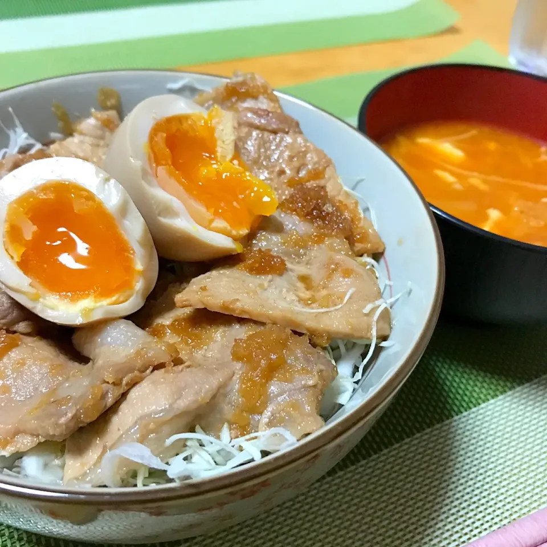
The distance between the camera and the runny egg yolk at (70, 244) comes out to 25.2cm.
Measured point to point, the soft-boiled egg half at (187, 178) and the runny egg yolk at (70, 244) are 4.4cm apart.
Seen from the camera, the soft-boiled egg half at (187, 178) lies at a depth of 27.5cm.
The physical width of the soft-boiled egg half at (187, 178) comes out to 3.7cm.
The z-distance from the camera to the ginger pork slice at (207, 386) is 23.3cm.
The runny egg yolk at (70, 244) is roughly 3.1cm across.
